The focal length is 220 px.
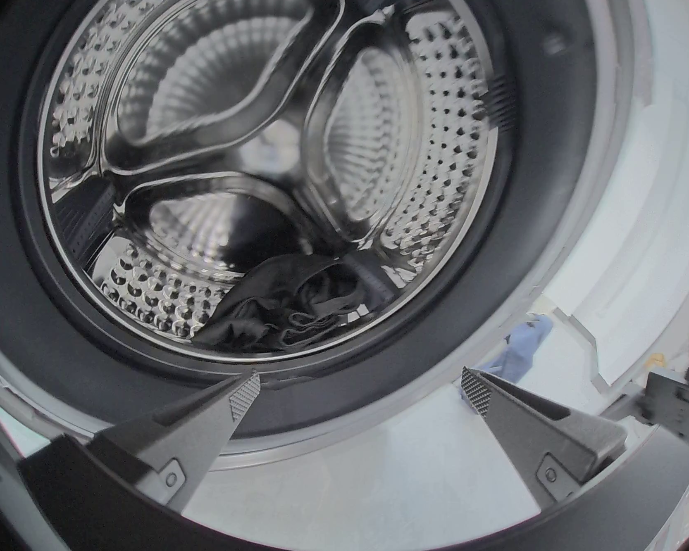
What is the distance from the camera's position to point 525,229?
122 mm

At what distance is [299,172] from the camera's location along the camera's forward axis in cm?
29.2

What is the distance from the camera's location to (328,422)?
16.1cm

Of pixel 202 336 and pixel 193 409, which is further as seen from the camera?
pixel 202 336

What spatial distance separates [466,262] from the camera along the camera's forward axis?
0.592ft

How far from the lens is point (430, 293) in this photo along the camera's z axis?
0.684ft

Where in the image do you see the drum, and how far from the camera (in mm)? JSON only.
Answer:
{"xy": [231, 115], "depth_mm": 206}

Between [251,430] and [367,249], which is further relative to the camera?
[367,249]

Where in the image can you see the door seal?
[531, 157]

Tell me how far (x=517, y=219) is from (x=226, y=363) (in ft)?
0.865

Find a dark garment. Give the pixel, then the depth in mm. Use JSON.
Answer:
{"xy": [289, 308], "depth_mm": 220}

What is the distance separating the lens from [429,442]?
447 mm

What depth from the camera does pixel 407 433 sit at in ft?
1.512

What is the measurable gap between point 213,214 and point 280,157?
0.449 feet

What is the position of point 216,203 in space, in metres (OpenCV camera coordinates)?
(-0.195, -0.108, 0.288)

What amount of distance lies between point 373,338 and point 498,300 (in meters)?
0.124

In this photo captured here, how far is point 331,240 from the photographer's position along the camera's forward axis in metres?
0.404

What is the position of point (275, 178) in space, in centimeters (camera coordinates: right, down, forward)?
(-10.2, -14.1, 28.9)

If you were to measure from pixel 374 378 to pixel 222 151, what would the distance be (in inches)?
12.69

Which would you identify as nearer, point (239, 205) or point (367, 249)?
point (239, 205)
